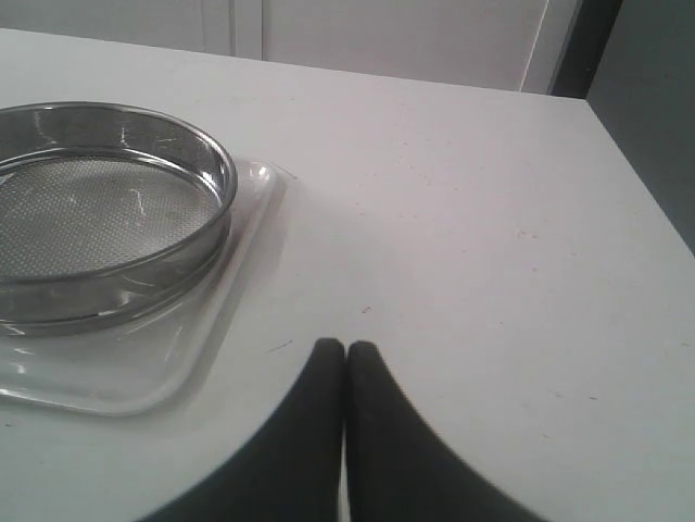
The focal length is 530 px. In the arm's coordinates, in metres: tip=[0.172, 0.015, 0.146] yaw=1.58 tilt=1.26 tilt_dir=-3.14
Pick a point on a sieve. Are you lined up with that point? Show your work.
Sieve: at (116, 193)
Where the gripper would land if lowered vertically: below the picture
Error right in the picture ≈ -0.168 m
Error up in the picture ≈ 0.269 m
Picture right, in the arm's axes = (cos(yaw), sin(yaw)) = (cos(1.58), sin(1.58)) = (-0.009, 1.000)
Picture up, in the arm's axes = (-sin(yaw), cos(yaw)) = (-1.000, -0.009)
Move = error right · picture right + error up · picture up = -0.168 · (-0.009, 1.000) + 0.269 · (-1.000, -0.009) = (-0.267, -0.170) m
New position = tip + move = (0.172, 0.015) + (-0.267, -0.170) = (-0.095, -0.155) m
Distance to move = √((-0.267)² + (-0.170)²) = 0.317 m
Lined up (within 0.02 m)? 0.317 ≥ 0.02, so no
